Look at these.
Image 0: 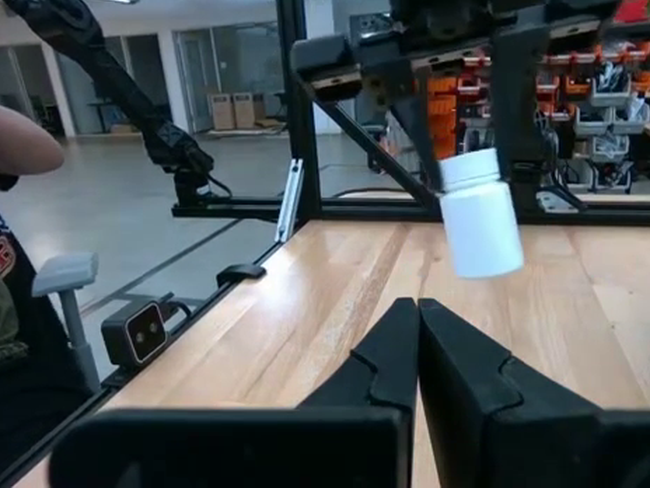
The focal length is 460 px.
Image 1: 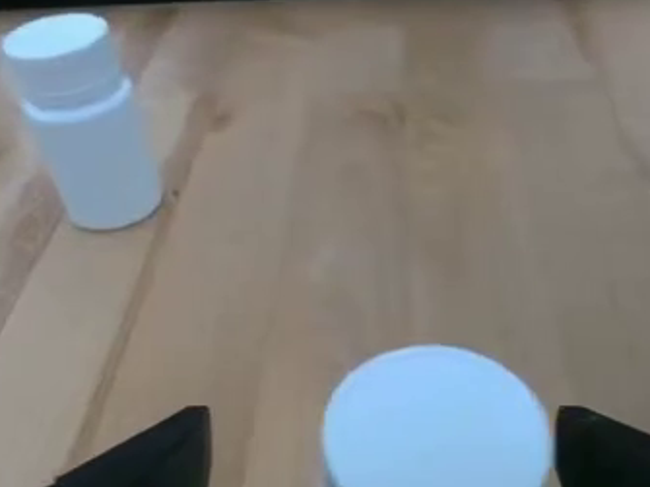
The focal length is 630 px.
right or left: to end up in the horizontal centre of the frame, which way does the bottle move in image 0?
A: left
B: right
A
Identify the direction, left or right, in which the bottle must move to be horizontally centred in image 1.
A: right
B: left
A
